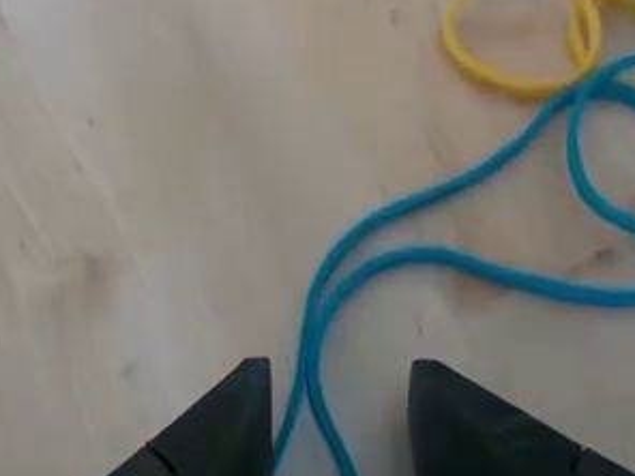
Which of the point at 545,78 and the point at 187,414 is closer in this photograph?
the point at 187,414

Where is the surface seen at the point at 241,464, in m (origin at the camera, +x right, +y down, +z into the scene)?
(-0.008, 0.023, 0.071)

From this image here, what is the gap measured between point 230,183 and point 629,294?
71 millimetres

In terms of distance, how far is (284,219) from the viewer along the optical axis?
122 mm

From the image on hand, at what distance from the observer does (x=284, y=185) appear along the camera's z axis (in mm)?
125

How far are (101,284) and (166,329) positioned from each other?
0.045ft

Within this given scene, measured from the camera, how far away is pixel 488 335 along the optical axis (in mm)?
116

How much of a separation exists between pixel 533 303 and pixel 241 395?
56 mm

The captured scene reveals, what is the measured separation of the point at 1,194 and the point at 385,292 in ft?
0.227

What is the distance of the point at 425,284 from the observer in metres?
0.119

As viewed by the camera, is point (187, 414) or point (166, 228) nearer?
point (187, 414)

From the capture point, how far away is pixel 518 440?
3.01 inches

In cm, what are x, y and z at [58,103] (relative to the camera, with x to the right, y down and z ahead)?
(-4.9, -2.5, 12.9)

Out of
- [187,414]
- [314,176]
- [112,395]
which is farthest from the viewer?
[314,176]

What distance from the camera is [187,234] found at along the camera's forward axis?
4.69 inches

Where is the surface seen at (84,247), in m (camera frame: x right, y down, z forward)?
(-0.040, 0.002, 0.117)

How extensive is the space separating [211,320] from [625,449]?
6.8 cm

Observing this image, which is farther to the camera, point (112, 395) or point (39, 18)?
point (39, 18)

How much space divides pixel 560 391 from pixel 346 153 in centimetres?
5.5

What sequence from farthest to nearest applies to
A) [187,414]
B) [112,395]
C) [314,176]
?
[314,176] > [112,395] > [187,414]

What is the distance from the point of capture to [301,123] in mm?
131

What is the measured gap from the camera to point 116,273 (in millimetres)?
115

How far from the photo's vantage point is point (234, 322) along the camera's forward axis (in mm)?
113
